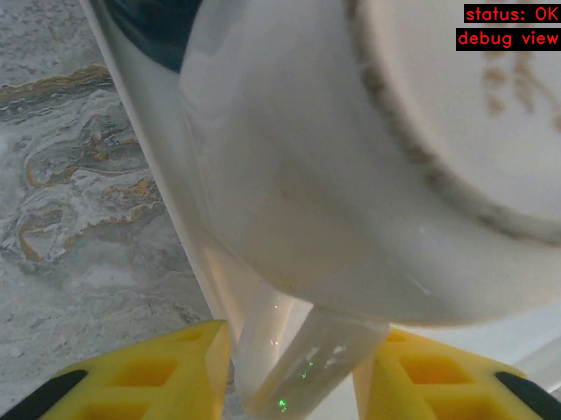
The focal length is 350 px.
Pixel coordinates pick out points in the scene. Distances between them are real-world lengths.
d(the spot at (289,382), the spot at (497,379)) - 4 centimeters
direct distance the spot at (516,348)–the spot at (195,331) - 16 centimeters
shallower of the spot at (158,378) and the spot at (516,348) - the spot at (158,378)
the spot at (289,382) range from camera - 7 centimeters
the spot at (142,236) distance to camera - 13 centimeters
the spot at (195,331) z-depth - 8 centimeters
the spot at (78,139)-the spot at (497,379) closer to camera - the spot at (497,379)
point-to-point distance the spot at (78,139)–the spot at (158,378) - 10 centimeters
